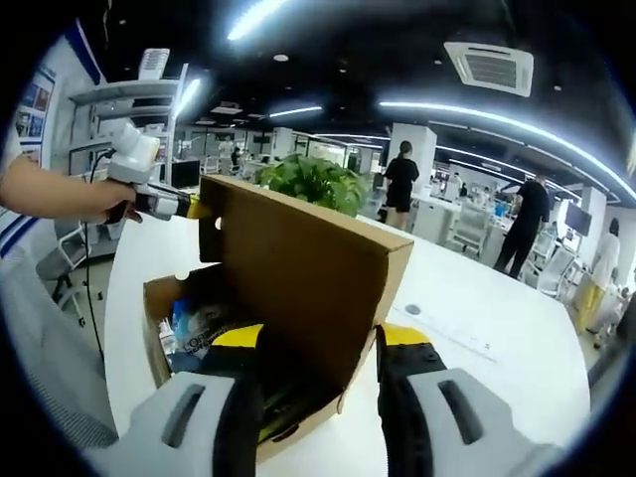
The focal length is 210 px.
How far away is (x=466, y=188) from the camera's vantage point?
5.062 meters

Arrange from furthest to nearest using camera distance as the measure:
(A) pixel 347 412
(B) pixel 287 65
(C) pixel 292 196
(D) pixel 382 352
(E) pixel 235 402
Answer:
(B) pixel 287 65 > (C) pixel 292 196 > (A) pixel 347 412 > (D) pixel 382 352 > (E) pixel 235 402

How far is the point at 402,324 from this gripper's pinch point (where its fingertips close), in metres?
0.330

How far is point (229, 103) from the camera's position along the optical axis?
4.588m

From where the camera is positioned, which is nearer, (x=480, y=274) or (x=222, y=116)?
(x=480, y=274)

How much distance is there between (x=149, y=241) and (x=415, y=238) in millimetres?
1134

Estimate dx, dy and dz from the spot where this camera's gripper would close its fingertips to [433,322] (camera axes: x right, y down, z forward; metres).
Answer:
(0.245, 0.139, 0.259)

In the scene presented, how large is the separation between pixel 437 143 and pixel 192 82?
673.3 centimetres

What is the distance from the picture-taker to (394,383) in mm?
59

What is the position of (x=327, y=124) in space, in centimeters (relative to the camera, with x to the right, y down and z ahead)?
(26.1, -327.3, 559.2)

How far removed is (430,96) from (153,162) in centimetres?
428.0

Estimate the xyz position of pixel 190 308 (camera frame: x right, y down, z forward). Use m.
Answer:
(-0.219, 0.125, 0.294)

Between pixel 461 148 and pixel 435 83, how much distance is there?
3.506 m

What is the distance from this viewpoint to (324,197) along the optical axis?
2.084ft

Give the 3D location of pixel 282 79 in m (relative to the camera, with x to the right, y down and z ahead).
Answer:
(-0.721, -3.121, 3.321)

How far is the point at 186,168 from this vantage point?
2.186 m

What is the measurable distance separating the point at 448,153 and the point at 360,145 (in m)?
2.854

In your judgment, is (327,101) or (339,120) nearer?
(327,101)

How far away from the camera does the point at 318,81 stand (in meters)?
3.312

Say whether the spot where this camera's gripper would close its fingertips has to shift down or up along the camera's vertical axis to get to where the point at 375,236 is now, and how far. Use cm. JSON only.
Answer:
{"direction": "up", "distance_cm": 5.5}

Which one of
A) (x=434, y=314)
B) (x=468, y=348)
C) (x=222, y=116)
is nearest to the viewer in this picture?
(x=468, y=348)

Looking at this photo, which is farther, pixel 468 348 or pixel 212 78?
pixel 212 78

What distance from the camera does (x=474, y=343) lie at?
312 mm

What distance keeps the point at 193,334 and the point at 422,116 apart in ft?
18.167

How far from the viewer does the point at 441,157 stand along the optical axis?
544.6cm

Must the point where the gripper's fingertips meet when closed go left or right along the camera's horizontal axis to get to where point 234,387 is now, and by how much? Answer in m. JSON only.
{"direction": "left", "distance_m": 0.041}

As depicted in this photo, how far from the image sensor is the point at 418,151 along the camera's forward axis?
473.2cm
